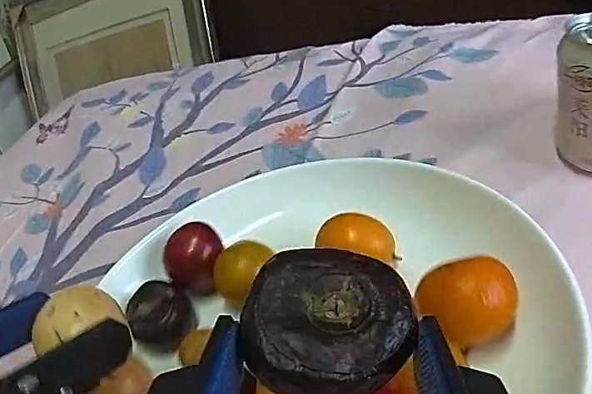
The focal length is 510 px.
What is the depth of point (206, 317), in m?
0.28
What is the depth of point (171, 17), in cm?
109.2
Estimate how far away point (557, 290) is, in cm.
20.8
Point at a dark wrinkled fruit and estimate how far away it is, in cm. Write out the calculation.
Pixel: (329, 326)
Endpoints: (241, 331), (417, 323)
Size in pixels = √((417 - 241)² + (331 - 323)²) = 176 px
Real size ≈ 4.1 cm
Distance from the camera = focal length · real size / size in pixels = 510 · 4.1 / 176 = 11.9 cm
